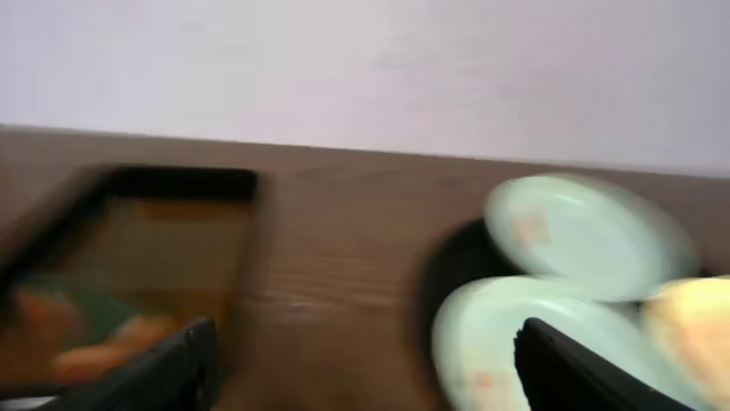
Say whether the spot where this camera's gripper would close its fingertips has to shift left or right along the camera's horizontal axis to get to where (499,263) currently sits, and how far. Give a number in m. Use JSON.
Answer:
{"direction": "right", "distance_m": 0.136}

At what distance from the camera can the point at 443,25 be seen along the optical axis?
520 millimetres

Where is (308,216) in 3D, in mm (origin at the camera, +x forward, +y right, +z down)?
(437, -70, 11)

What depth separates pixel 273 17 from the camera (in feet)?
1.684

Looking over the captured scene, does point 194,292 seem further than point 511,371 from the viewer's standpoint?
Yes

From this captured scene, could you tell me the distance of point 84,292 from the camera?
300mm

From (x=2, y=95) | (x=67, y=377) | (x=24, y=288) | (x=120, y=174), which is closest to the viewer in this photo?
(x=67, y=377)

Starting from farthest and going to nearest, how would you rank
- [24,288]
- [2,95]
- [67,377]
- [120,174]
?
[2,95], [120,174], [24,288], [67,377]

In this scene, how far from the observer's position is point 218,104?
1.869ft

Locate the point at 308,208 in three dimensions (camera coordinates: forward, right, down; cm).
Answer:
(45.1, -7.3, 0.2)

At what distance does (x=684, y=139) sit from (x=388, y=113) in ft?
1.705

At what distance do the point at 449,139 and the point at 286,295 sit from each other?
0.409 metres

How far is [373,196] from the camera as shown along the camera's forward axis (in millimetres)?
493

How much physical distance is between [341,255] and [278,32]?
0.343 metres

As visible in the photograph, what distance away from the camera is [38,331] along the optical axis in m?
0.266

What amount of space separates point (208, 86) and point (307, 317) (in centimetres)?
41.6

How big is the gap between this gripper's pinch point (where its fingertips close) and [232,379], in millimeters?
201

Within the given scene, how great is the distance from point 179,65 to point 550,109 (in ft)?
1.898

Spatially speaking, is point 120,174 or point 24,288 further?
point 120,174

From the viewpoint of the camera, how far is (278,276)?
13.55 inches

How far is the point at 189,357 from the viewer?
0.081 metres

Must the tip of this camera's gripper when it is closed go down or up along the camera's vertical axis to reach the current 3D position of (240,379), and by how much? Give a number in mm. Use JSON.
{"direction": "down", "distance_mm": 85}

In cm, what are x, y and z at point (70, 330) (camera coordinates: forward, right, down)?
(26.8, -21.8, 9.1)

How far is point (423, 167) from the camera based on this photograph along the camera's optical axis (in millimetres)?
589

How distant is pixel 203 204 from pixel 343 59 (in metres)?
0.287

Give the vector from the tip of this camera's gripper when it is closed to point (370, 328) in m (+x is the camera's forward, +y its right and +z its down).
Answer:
(0.209, 0.002, 0.066)
